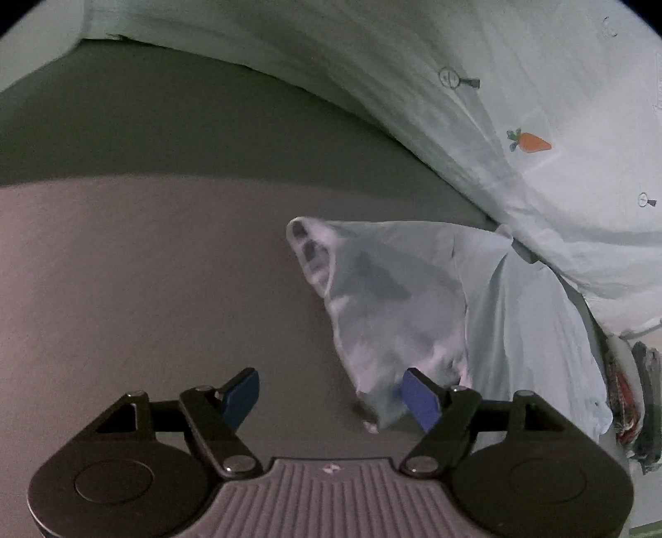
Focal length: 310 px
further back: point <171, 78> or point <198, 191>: Point <171, 78>
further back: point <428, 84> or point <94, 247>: Point <428, 84>
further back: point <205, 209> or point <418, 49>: Point <418, 49>
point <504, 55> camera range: 10.6 inches
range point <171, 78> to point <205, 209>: 8.6 inches
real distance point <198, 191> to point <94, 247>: 3.6 inches
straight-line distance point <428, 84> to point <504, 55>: 4.8 inches
